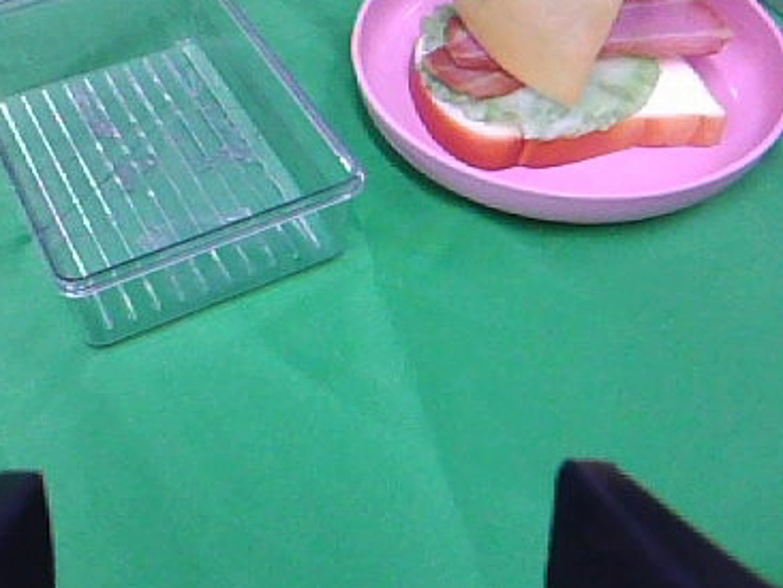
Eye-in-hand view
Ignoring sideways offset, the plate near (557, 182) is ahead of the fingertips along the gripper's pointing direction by 14.6 in.
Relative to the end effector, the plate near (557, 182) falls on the right.
